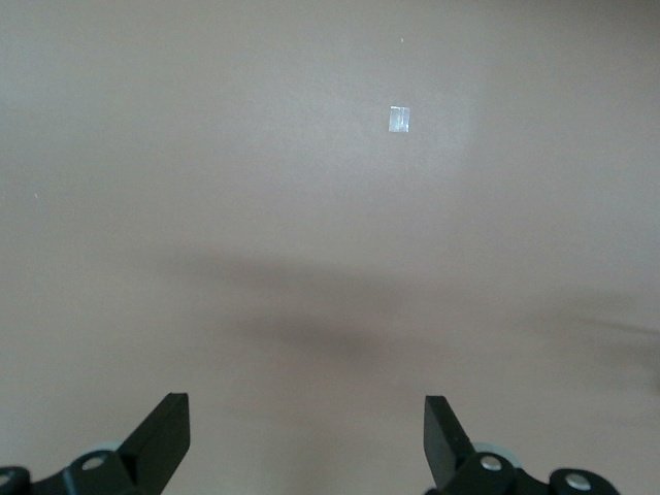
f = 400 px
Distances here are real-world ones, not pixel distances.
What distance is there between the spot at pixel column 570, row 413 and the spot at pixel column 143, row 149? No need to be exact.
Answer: 68 cm
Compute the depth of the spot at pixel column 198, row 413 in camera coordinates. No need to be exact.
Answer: 57 cm
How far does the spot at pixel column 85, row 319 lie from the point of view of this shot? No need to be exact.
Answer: 54 cm
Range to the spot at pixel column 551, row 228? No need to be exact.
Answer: 51 cm
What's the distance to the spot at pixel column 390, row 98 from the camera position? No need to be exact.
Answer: 49 cm
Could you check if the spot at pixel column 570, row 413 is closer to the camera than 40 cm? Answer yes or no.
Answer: No
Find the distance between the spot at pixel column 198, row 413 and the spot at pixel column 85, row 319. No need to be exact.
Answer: 20 cm
